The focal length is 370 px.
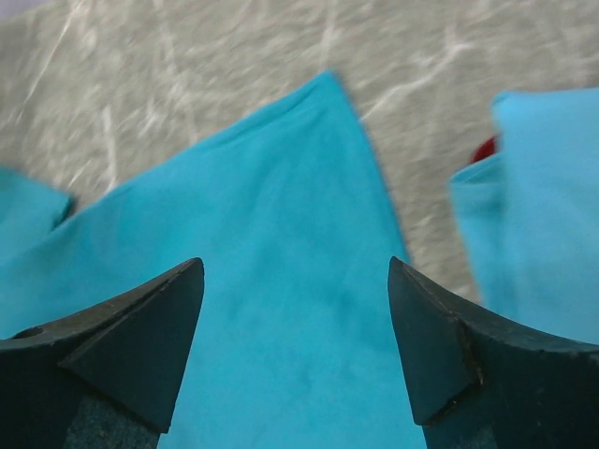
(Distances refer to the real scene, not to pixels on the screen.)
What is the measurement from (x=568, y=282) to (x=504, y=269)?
0.033 metres

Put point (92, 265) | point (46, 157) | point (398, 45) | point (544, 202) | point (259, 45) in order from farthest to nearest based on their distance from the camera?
point (46, 157) > point (92, 265) > point (259, 45) > point (398, 45) > point (544, 202)

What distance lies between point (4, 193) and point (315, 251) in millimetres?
417

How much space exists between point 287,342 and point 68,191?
321 millimetres

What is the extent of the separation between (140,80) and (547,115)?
0.408 metres

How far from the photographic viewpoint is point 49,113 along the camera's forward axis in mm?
459

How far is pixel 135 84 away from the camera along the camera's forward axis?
0.426 m

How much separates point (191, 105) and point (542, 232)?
0.351 metres

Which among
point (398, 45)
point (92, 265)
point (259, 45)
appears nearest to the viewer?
point (398, 45)

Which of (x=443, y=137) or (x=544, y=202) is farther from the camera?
(x=443, y=137)

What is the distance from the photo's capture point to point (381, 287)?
12.82 inches

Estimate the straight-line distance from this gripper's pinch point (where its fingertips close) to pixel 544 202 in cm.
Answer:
15.2

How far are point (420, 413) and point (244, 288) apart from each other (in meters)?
0.273

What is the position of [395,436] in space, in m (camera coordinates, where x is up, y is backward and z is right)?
(-0.182, -0.310, 0.075)

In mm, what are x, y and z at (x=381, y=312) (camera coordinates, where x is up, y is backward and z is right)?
(-79, -323, 65)

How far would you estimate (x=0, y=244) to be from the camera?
0.455 m

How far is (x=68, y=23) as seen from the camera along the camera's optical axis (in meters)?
0.465

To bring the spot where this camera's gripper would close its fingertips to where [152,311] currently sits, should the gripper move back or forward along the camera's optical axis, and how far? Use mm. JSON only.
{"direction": "back", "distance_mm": 49}

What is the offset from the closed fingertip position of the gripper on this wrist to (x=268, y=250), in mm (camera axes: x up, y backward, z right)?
(-8, -209, -32)

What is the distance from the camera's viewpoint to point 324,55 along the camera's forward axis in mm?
364

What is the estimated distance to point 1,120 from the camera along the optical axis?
481 millimetres

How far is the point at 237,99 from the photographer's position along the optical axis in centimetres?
38.6

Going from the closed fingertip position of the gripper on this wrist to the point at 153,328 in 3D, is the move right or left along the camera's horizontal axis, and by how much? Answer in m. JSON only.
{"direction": "left", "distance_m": 0.037}

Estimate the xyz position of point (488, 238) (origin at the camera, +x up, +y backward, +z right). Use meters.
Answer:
(-0.010, -0.227, 0.112)

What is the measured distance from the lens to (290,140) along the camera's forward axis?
0.364m

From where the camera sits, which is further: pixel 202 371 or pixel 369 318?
pixel 202 371

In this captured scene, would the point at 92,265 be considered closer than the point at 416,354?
No
